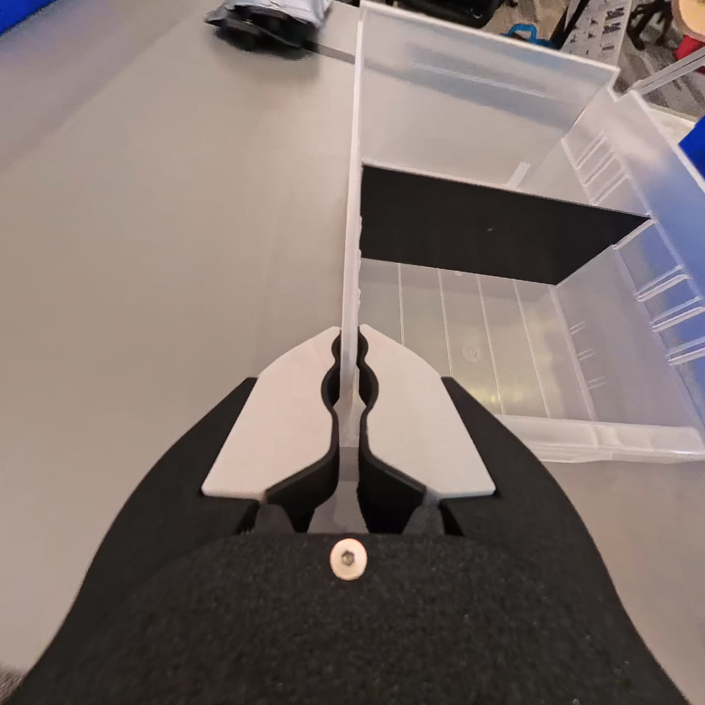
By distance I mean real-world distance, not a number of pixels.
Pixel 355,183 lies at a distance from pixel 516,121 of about 23 centimetres.
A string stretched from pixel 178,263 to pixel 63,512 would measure 16 centimetres.
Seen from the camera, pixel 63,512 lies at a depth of 14 centimetres.
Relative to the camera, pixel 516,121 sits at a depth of 27 centimetres.
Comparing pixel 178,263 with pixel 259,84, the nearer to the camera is pixel 178,263.
